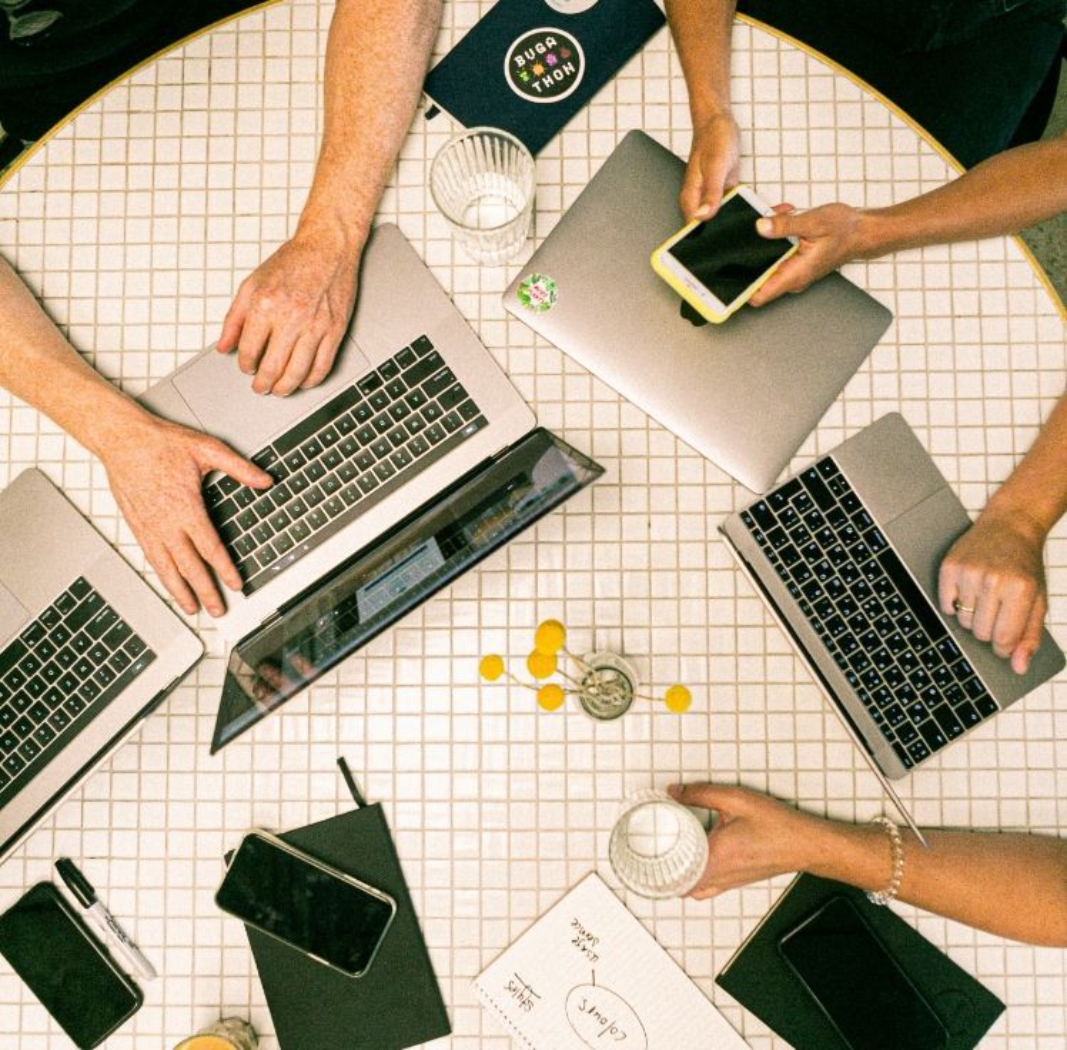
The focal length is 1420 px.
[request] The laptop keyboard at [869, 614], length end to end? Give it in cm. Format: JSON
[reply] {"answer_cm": 25.4}
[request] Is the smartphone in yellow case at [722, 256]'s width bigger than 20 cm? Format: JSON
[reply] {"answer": false}
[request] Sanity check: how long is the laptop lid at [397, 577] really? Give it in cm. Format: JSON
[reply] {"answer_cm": 36.5}
